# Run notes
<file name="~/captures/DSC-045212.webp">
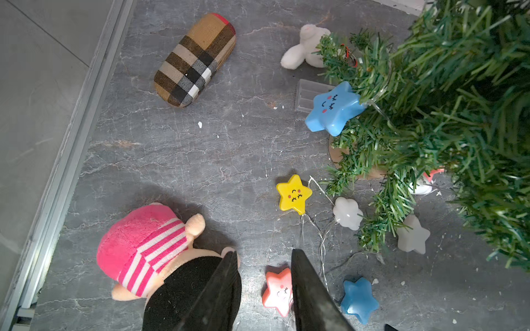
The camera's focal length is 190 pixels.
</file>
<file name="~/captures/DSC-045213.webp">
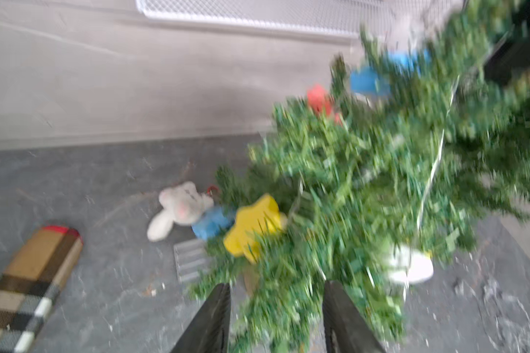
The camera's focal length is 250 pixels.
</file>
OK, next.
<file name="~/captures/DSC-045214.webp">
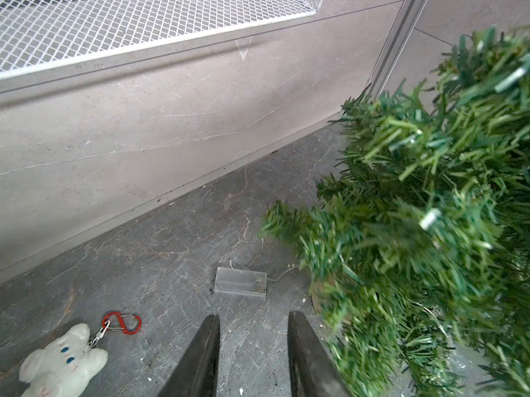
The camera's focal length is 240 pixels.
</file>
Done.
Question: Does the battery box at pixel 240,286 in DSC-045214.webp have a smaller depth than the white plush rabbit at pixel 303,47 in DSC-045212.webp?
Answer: no

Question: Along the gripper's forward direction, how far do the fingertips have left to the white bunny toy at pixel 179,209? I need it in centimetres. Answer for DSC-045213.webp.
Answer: about 25.8 cm

